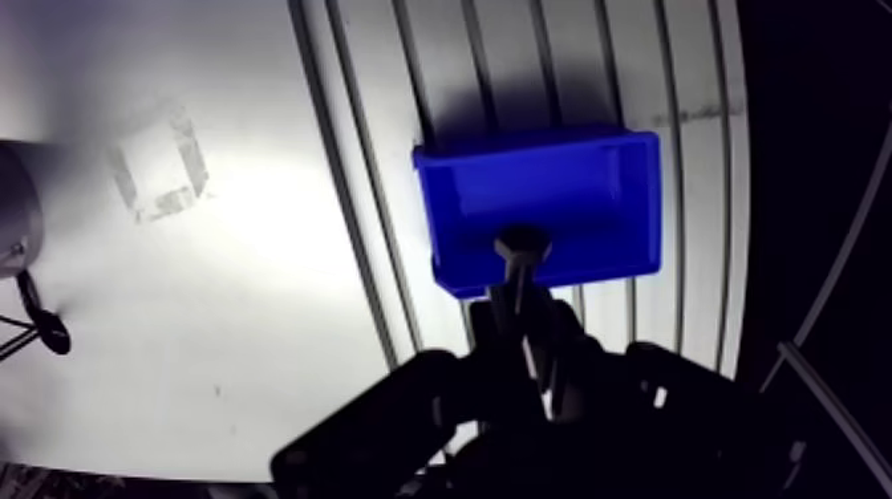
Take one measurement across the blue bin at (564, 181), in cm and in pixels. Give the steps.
Real size ~ 16.9 cm
Edges: (429, 223), (660, 194)
Apparent size = sqrt((660 - 429)**2 + (223 - 194)**2) = 233 px
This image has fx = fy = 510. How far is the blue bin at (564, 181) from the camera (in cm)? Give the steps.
Distance = focal length * real size / apparent size = 510 * 16.9 / 233 = 37.0 cm
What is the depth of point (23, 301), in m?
0.454
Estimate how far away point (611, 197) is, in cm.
39.6
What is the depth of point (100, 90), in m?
0.365
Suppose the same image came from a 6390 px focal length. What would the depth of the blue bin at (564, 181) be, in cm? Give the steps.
Distance = focal length * real size / apparent size = 6390 * 16.9 / 233 = 463.5 cm
